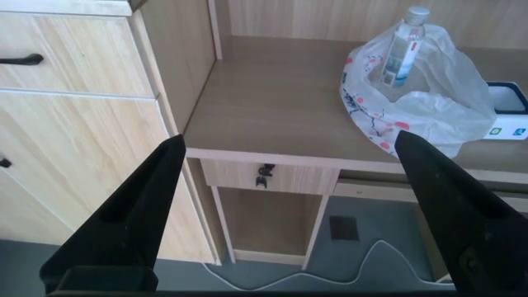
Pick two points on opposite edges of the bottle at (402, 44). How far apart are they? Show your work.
Actual size ≈ 5.2 cm
Endpoints: (393, 41), (418, 51)
Apparent size = √((418 - 393)² + (51 - 41)²) = 27 px
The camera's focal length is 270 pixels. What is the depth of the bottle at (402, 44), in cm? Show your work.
Distance from the camera = focal length · actual size / apparent size = 270 · 5.2 / 27 = 52.0 cm
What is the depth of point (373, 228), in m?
1.130
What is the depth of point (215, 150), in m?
0.515
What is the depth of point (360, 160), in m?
0.502
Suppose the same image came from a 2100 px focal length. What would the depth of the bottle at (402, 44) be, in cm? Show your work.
Distance from the camera = focal length · actual size / apparent size = 2100 · 5.2 / 27 = 404.4 cm
